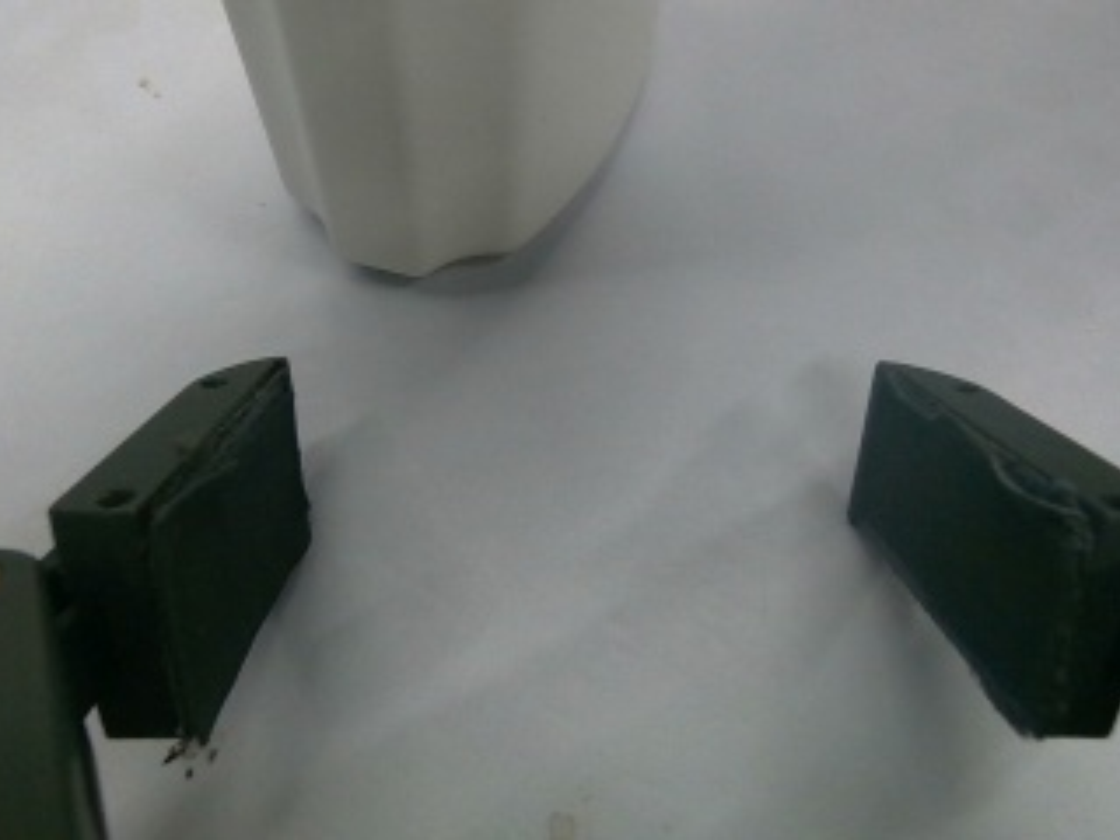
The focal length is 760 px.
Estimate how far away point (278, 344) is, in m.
0.116
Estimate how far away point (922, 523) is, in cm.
8.3
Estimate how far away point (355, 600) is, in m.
0.100
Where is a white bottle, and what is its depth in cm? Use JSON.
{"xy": [446, 106], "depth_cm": 9.2}
